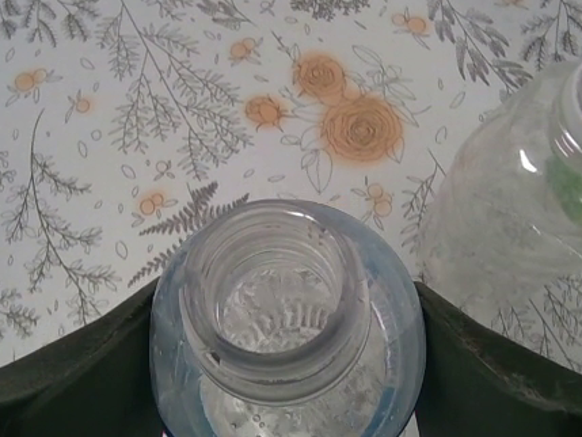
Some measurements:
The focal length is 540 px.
In this image, the depth of the point at (25, 277) is roughly 0.282 meters.
Weighing the point at (385, 0) against the point at (118, 278) for camera distance, the nearer is the point at (118, 278).
The z-distance from the camera to the point at (482, 185) is 0.174 meters.
